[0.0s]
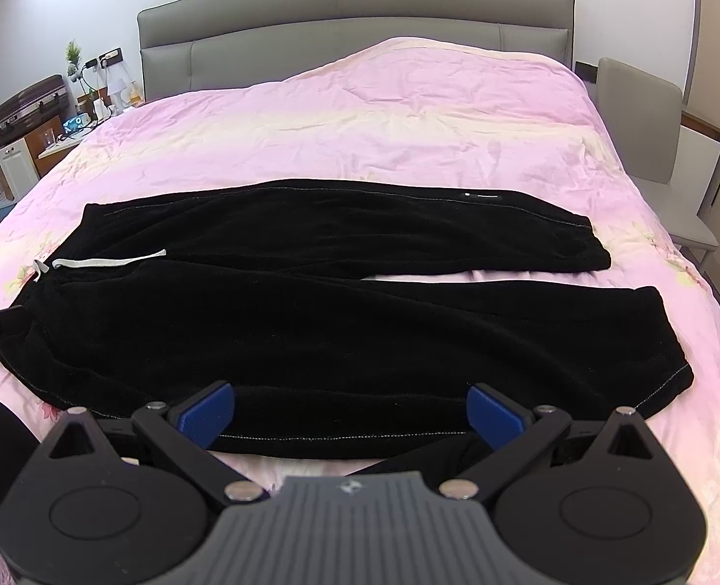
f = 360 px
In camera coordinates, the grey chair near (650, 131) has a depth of 846 mm.
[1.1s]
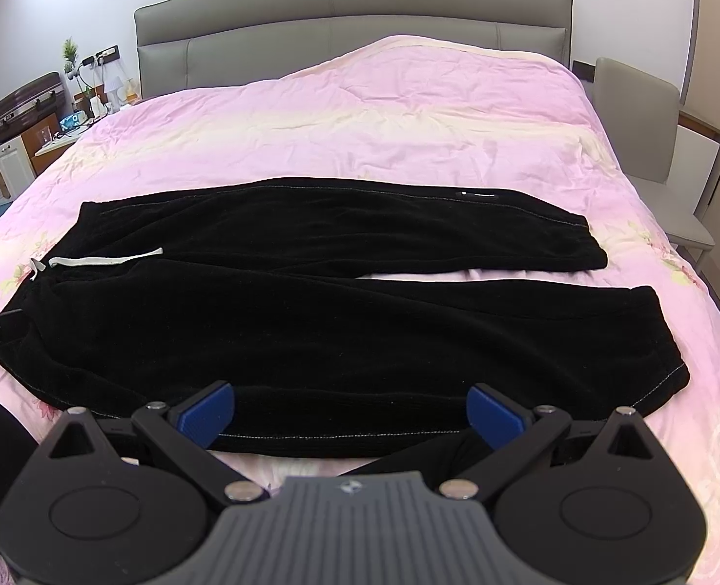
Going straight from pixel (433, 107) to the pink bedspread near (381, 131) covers 208 mm.
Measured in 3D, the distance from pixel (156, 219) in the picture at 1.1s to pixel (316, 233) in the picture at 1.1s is 279 mm.
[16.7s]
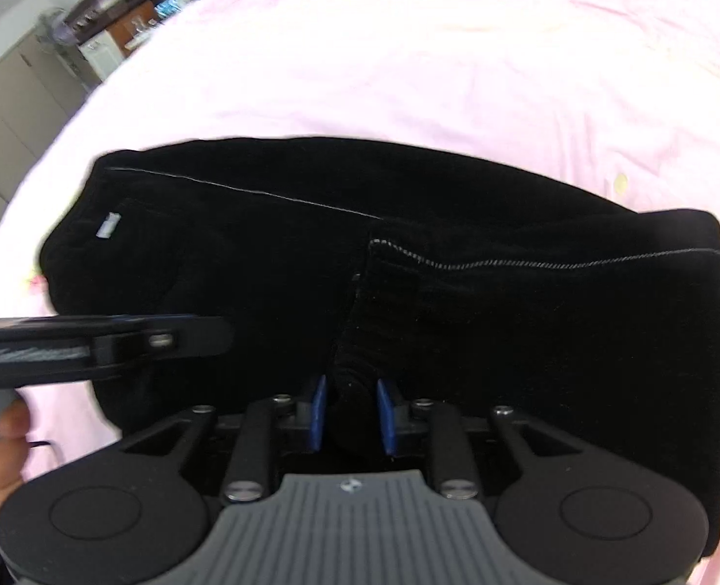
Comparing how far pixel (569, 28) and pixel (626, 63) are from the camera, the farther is pixel (569, 28).
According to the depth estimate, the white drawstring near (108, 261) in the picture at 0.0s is 455 mm from the camera.
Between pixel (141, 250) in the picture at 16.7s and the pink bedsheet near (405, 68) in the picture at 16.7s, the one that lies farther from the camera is the pink bedsheet near (405, 68) in the picture at 16.7s.
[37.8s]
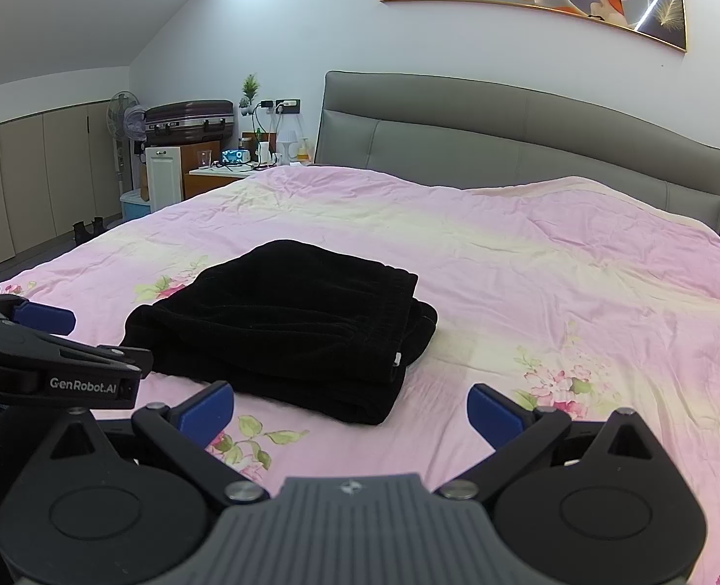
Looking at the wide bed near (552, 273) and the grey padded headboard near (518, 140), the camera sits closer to the wide bed.
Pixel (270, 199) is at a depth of 1091 mm.
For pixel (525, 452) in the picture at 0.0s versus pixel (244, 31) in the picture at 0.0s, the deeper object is pixel (244, 31) in the picture at 0.0s.
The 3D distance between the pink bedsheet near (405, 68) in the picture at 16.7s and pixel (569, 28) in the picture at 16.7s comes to 230 mm.
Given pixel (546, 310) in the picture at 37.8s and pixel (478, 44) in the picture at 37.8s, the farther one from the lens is pixel (478, 44) in the picture at 37.8s.
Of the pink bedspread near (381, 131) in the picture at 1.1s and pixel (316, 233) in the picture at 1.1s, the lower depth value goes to pixel (316, 233) in the picture at 1.1s.
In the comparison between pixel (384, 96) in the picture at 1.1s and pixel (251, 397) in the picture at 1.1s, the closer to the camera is pixel (251, 397) in the picture at 1.1s.
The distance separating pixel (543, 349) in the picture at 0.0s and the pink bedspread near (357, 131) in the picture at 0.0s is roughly 598 mm.
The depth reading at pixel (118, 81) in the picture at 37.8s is 2274 mm.
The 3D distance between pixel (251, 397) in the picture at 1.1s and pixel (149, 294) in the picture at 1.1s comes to 182 mm.
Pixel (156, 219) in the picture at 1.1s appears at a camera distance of 524 mm.
